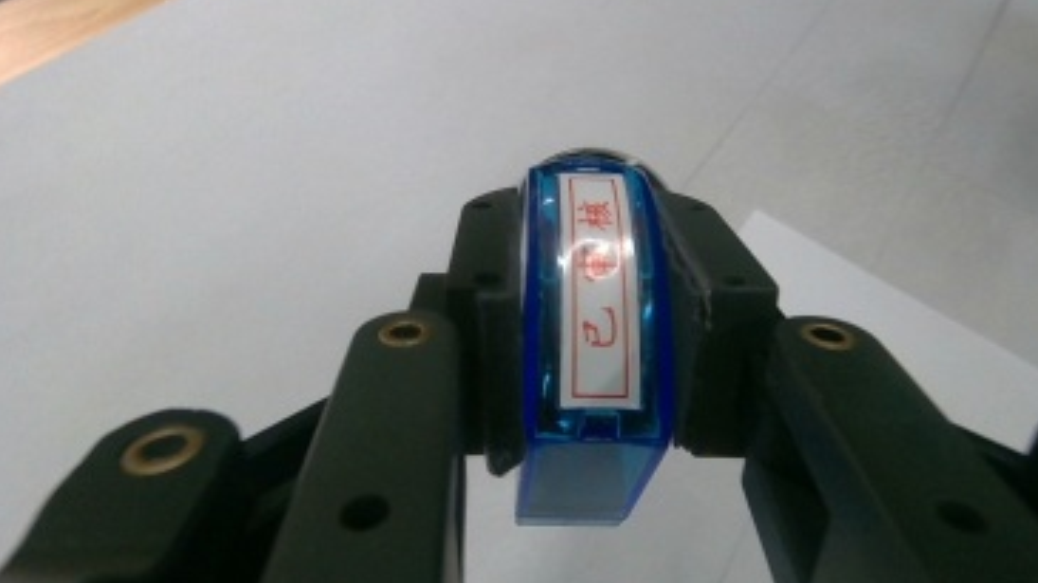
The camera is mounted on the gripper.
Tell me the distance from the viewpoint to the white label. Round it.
Depth: 4 inches.

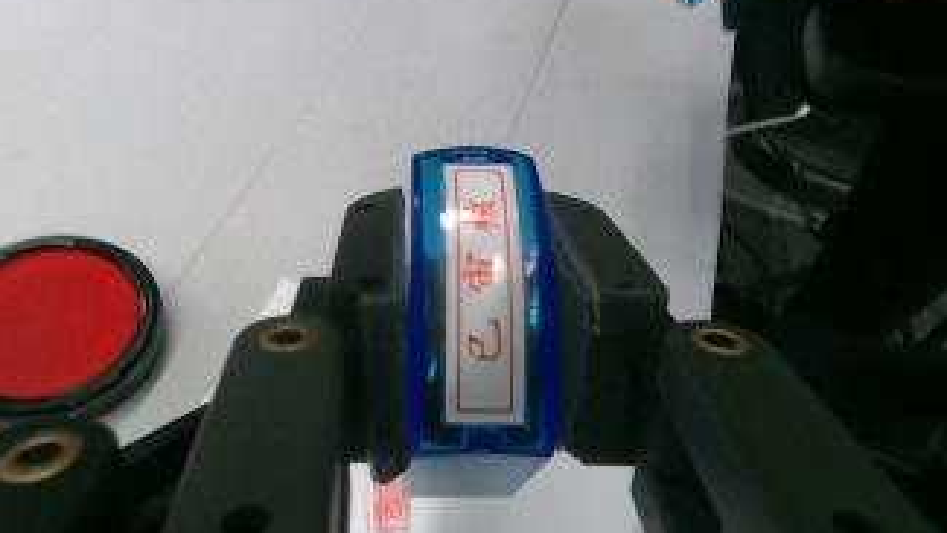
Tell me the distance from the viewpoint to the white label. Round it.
Depth: 4 inches.

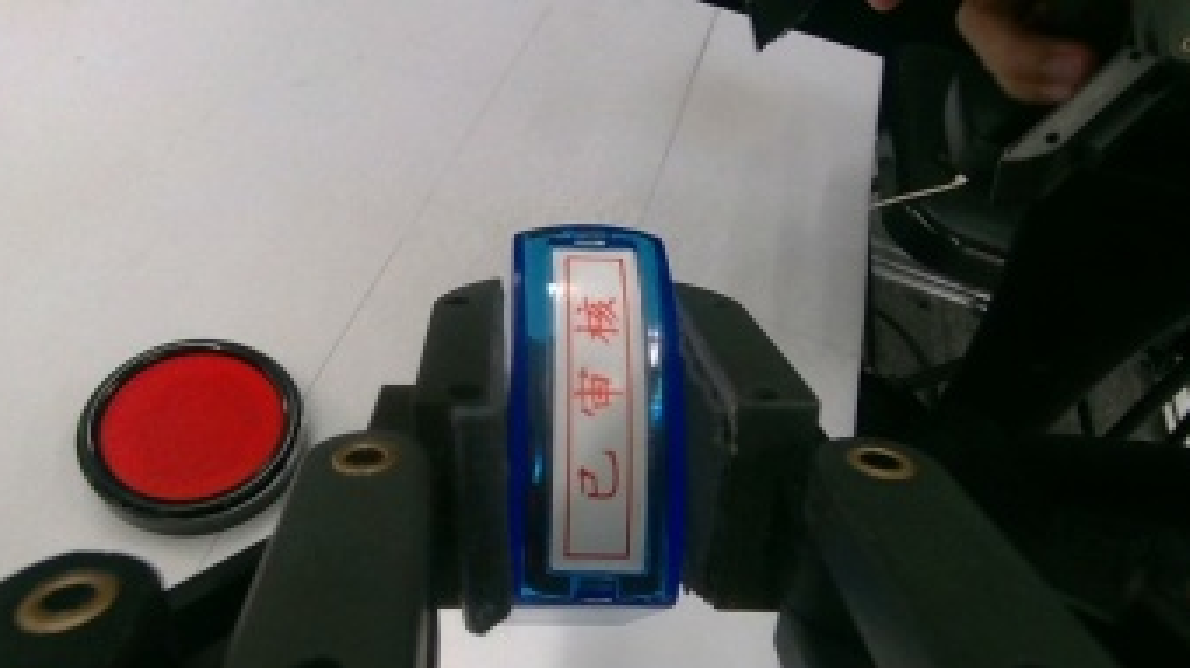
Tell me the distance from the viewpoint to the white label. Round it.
Depth: 4 inches.

